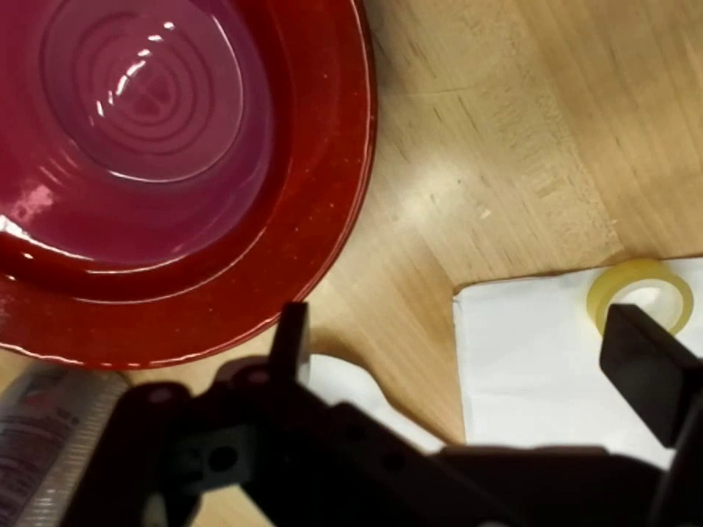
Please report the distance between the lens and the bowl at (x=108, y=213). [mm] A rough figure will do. The bowl at (x=108, y=213) sits about 250 mm away.
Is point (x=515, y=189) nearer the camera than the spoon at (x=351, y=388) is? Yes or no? yes
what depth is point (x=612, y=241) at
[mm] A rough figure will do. That's 257 mm.
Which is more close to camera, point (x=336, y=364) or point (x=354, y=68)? Point (x=354, y=68), by the look of it.
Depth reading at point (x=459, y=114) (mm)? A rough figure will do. 231 mm or so.
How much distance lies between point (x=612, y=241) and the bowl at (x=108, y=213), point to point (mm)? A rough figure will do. Around 238 mm, point to point.
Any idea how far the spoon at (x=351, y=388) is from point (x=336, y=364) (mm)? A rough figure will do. About 20 mm, straight-line.
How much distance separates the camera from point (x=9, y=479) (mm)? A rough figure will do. Maybe 225 mm.
